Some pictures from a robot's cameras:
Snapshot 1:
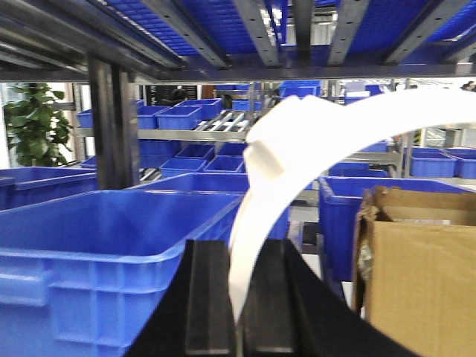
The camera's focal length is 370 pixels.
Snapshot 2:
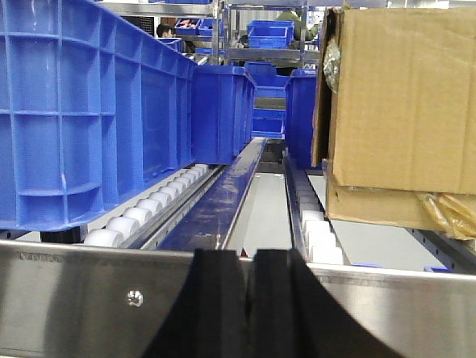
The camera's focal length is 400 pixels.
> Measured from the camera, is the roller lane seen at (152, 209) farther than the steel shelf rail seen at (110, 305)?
yes
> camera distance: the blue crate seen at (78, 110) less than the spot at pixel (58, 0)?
no
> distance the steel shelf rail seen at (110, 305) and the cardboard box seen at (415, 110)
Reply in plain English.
It comes to 28.4 centimeters.
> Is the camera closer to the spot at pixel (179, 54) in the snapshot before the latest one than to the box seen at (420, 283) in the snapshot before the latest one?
no
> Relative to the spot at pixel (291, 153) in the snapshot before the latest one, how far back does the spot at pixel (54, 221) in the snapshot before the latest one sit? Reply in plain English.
It's 50.2 centimeters farther away.
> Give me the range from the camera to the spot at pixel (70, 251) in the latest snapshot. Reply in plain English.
It's roughly 21.3 centimeters from the lens.
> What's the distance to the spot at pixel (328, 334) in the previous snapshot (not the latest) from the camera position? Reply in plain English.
I'd say 7.3 centimeters.
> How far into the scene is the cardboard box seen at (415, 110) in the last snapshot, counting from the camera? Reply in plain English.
It's roughly 34.3 centimeters from the lens.
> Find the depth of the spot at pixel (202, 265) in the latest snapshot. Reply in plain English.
The spot at pixel (202, 265) in the latest snapshot sits about 10.2 centimeters away.
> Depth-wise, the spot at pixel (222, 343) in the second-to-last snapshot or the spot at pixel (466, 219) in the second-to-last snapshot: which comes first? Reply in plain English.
It's the spot at pixel (222, 343) in the second-to-last snapshot.
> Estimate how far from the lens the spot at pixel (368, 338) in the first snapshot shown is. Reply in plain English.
7.1 centimeters from the camera.
